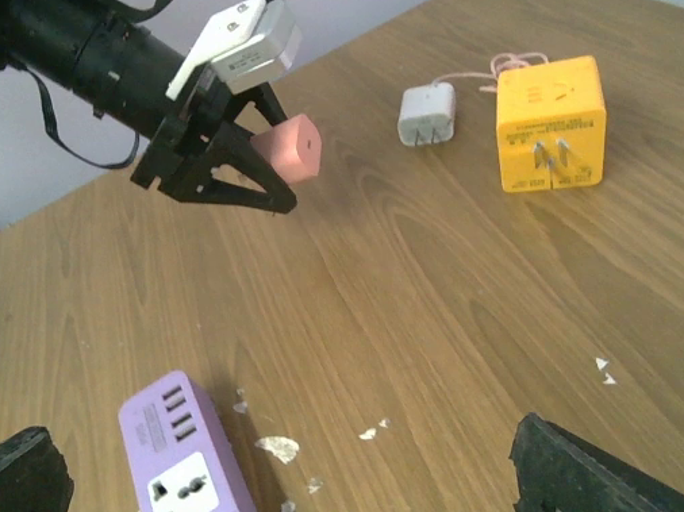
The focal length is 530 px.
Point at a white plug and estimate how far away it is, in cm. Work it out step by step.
Location: (427, 108)
Edges: (426, 85), (426, 143)
Span in the image = 143 − 85 = 58 px
Real span ≈ 4.8 cm
Depth = focal length × real span ÷ span in the image = 530 × 4.8 ÷ 58 = 43.9 cm
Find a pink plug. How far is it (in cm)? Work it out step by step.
Location: (289, 143)
Edges: (278, 124), (304, 179)
Span in the image = √((304 − 278)² + (179 − 124)²) = 61 px
Real span ≈ 3.9 cm
Depth = focal length × real span ÷ span in the image = 530 × 3.9 ÷ 61 = 33.9 cm
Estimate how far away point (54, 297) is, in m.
0.479
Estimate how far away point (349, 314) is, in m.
0.346
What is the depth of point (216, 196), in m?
0.342
